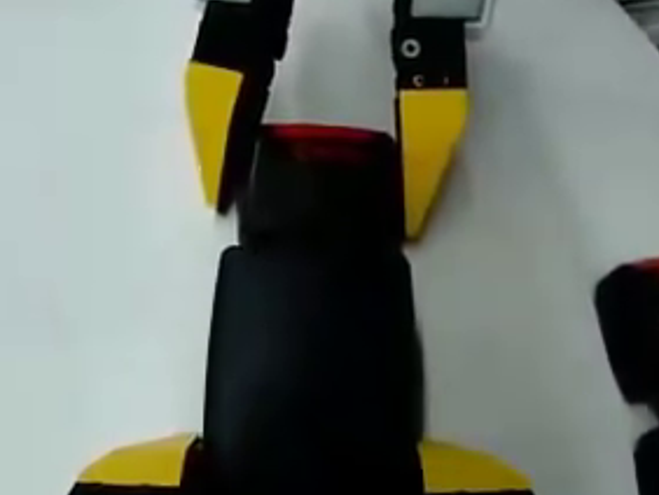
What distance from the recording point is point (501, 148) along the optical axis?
190 millimetres

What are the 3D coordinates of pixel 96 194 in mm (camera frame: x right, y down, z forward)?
(-85, -18, 167)

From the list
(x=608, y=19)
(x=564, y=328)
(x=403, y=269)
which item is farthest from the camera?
(x=608, y=19)

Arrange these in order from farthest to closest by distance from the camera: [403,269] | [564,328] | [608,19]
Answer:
[608,19], [564,328], [403,269]

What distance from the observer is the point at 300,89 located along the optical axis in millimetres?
203

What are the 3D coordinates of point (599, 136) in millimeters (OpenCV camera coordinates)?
(125, -48, 199)

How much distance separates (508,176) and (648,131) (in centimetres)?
9.7

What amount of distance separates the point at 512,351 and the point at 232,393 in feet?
0.29

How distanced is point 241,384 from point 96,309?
0.07m

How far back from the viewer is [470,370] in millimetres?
139

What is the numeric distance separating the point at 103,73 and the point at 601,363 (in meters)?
0.24

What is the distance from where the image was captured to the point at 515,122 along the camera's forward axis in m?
0.20

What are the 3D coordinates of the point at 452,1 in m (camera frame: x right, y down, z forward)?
(0.038, -0.074, 0.133)

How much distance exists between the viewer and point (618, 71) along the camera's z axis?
0.23 metres

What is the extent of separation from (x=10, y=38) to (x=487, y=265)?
279 mm

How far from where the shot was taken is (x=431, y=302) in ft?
0.50

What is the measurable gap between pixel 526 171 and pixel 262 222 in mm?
108

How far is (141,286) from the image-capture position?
14.8cm

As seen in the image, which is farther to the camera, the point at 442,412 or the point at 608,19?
the point at 608,19

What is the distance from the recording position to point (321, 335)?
107 millimetres

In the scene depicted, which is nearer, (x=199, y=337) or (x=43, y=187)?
(x=199, y=337)

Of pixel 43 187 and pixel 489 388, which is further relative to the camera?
pixel 43 187

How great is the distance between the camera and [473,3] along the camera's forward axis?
133 millimetres
